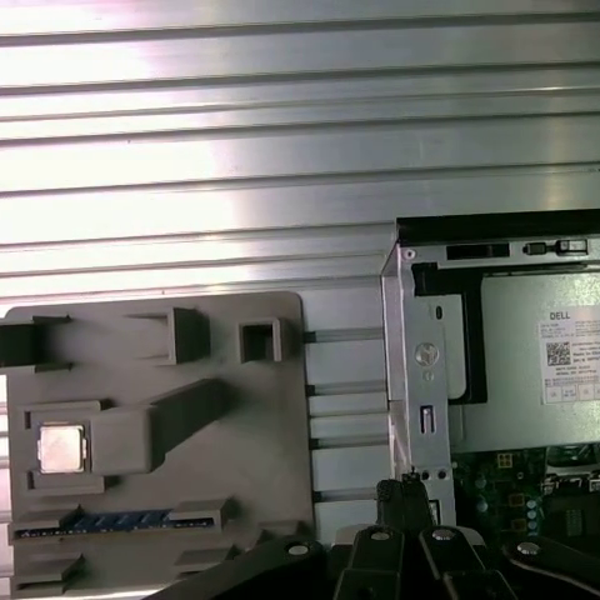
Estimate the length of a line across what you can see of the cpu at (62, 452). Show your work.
True size ≈ 3.4 cm
Edge pixels: (62, 424), (62, 473)
Size in the image = 473 - 424 = 49 px
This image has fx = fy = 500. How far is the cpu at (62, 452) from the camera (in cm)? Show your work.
Depth = focal length × true size / size in the image = 500 × 3.4 / 49 = 34.7 cm
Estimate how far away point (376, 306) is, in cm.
37.5
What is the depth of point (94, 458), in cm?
22.4
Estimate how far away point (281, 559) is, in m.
0.098
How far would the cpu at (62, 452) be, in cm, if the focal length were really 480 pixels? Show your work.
Depth = focal length × true size / size in the image = 480 × 3.4 / 49 = 33.3 cm
